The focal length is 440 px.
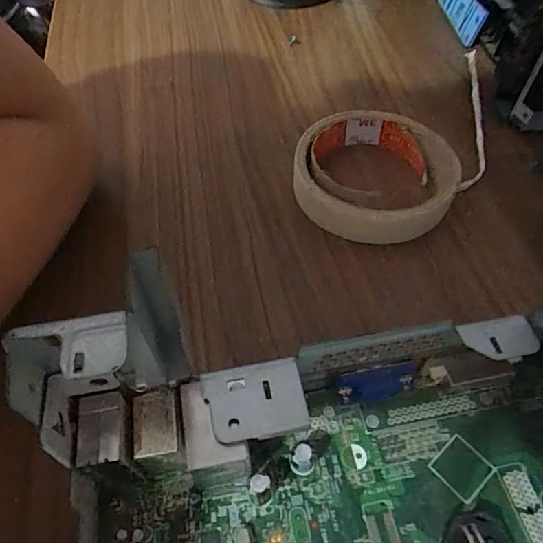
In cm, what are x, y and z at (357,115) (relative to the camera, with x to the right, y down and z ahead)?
(5.1, -9.3, 26.2)

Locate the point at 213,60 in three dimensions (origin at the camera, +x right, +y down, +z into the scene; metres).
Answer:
(-0.045, -0.163, 0.341)

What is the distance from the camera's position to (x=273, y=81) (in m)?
0.333

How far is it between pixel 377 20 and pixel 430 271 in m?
0.267

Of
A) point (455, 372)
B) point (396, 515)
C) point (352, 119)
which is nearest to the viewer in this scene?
point (396, 515)

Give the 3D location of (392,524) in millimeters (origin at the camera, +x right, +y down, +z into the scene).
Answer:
(41, 86, 150)

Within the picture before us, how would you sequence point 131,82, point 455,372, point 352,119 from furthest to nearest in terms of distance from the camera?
point 131,82 > point 352,119 > point 455,372

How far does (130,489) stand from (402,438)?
10.0cm

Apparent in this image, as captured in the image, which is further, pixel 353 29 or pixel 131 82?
pixel 353 29

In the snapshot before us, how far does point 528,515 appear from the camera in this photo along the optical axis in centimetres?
15.1

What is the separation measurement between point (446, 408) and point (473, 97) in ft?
0.695

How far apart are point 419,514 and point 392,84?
10.96 inches

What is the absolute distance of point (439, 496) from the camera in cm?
15.5

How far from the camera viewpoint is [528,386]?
17.7 cm

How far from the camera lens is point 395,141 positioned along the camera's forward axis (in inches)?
10.53

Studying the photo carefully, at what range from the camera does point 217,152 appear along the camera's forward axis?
0.277 m

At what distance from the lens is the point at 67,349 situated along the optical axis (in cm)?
10.2

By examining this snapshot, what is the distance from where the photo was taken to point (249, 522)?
151mm

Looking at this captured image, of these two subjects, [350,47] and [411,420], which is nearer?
[411,420]

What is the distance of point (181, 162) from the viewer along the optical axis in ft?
0.890

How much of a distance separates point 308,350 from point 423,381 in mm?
59

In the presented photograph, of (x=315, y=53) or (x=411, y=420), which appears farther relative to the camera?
(x=315, y=53)
